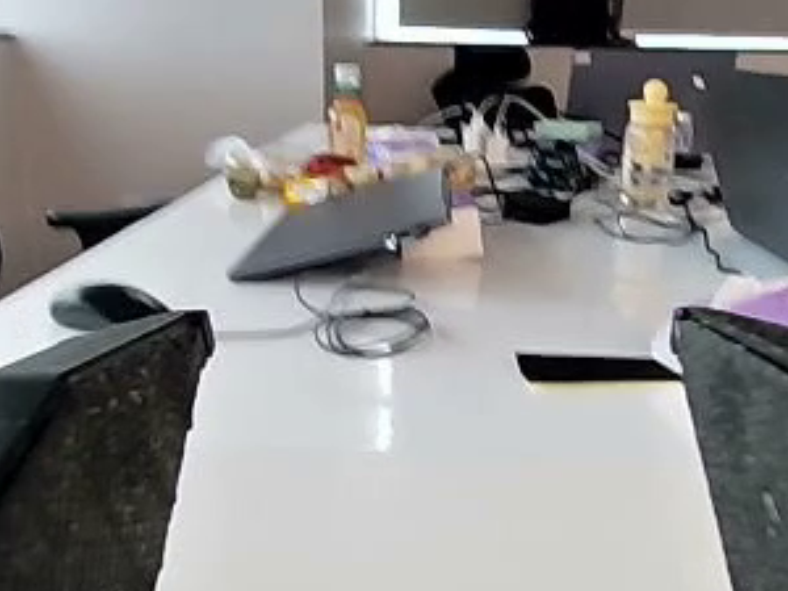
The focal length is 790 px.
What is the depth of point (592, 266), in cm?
88.9
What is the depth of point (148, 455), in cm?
8.4
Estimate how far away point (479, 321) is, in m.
0.711
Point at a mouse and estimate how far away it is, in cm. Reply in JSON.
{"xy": [93, 306], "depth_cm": 65.7}
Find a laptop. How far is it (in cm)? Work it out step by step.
Position in the image: (408, 219)
Edge pixels: (229, 268), (448, 195)
Size in pixels = √((448 - 229)² + (268 - 195)²) = 231 px
Actual size ≈ 24.3 cm
Distance = focal length · actual size / size in pixels = 790 · 24.3 / 231 = 83.1 cm
